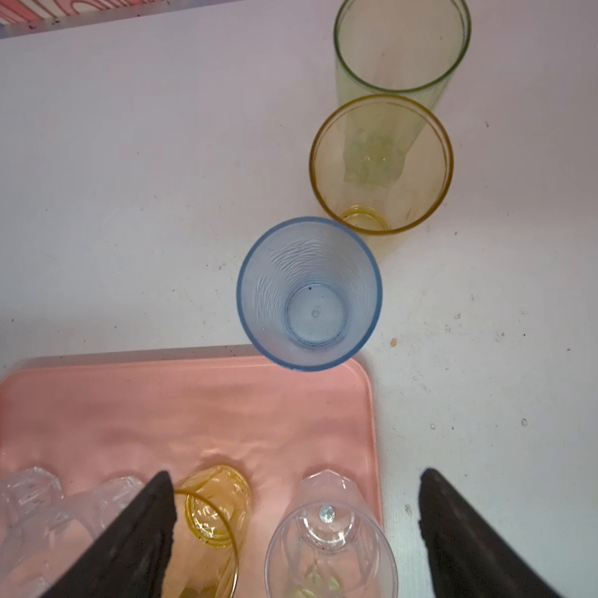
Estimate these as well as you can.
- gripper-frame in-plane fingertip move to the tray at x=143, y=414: left: 0.151 meters, down: 0.157 meters
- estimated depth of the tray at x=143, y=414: 0.333 meters
